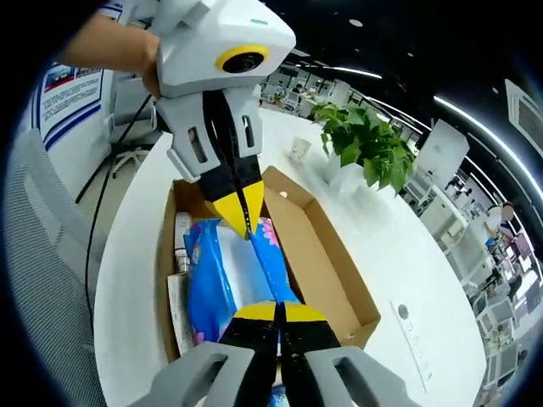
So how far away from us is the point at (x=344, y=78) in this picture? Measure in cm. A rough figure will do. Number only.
428
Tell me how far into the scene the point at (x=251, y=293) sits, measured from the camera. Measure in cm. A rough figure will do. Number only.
12
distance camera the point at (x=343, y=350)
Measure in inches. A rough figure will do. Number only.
2
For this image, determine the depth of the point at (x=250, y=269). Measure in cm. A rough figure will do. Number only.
14
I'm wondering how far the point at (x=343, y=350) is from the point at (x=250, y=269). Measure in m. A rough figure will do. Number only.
0.10
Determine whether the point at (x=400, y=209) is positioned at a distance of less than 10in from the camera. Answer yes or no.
no
